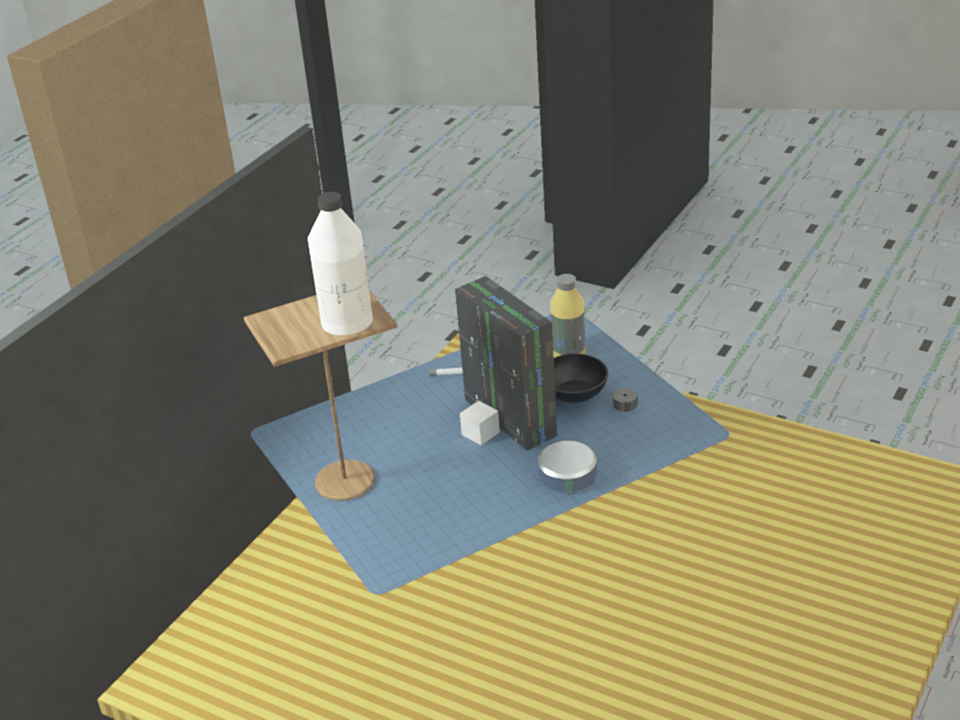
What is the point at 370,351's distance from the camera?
4027 mm

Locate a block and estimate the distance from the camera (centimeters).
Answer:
[479,422], 211.8 centimeters

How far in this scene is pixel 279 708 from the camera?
1.741m

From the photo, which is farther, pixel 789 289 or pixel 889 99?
pixel 889 99

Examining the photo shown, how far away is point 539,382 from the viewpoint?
2.067 metres

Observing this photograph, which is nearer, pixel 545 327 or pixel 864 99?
pixel 545 327

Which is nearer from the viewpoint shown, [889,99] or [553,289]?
[553,289]

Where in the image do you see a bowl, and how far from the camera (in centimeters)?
(578, 377), 225.3 centimeters

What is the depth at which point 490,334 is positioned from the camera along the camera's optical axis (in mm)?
2075

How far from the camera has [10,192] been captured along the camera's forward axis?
4996mm

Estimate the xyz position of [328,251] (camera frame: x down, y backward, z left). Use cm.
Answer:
(-13.9, -181.7, 19.4)

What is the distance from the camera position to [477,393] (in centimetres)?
218.8

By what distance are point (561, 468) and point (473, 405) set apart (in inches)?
7.85

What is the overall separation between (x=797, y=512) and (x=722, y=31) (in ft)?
10.994

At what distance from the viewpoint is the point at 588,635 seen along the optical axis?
1.806 metres

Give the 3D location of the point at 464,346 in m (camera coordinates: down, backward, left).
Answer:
(-0.021, -2.164, 0.024)

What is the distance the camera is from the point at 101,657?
7.126 feet

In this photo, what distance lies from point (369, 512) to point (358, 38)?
3.530 meters

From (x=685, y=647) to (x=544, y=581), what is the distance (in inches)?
8.50
